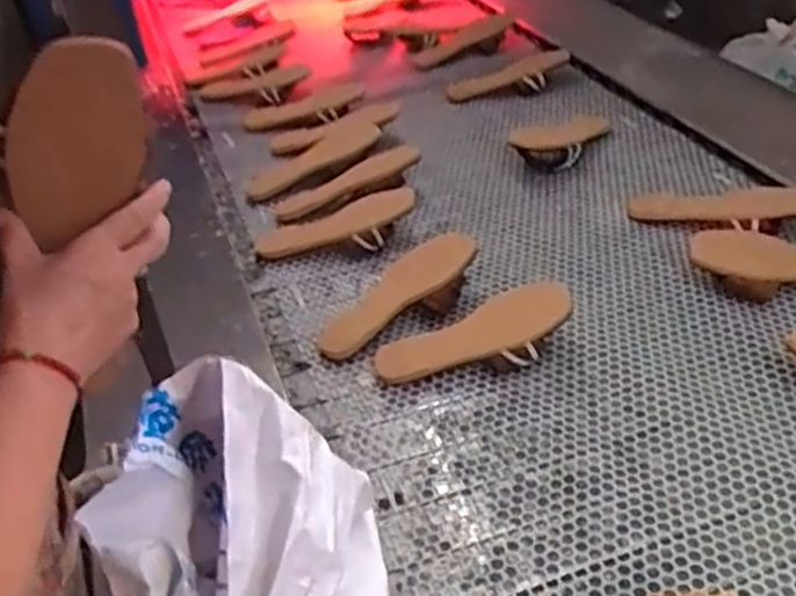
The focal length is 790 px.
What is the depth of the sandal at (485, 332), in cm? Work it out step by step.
Edge pixels: (377, 377), (572, 306)
Actual size: about 26.7 cm
Size in the image = sqrt((572 - 377)^2 + (377 - 306)^2) = 208 px
Distance = focal length * actual size / size in the image = 790 * 26.7 / 208 = 101.4 cm
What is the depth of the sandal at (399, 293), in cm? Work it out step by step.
Edge pixels: (317, 348), (477, 250)
Actual size: about 26.1 cm
Size in the image = sqrt((477 - 317)^2 + (348 - 250)^2) = 188 px
Distance = focal length * actual size / size in the image = 790 * 26.1 / 188 = 109.7 cm
